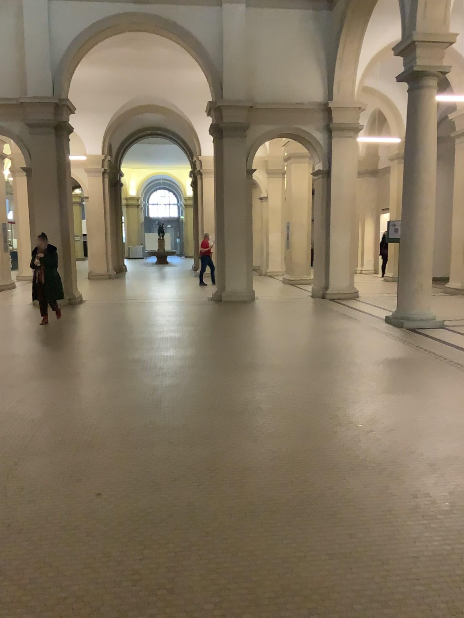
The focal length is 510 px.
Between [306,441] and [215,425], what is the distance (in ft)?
2.59

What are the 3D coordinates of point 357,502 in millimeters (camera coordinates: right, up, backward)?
(743, -1174, -3010)

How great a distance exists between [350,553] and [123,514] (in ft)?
4.09

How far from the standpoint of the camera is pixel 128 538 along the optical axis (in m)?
2.66

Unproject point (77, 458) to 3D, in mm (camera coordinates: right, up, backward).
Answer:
(-1080, -1101, -3607)

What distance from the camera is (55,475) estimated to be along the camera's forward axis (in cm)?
336

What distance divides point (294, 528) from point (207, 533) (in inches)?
18.3

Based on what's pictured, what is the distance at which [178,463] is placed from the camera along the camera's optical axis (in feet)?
11.6

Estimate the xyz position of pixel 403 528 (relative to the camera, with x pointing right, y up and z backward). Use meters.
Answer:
(0.92, -1.21, -2.74)

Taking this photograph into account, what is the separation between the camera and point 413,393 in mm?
4930

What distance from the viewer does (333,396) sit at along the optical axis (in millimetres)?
4902

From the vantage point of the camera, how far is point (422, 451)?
370 cm

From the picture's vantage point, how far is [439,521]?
2816mm

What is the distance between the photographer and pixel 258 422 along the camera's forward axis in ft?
14.1

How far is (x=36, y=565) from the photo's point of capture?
2465mm

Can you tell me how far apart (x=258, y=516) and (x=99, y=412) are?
212 centimetres
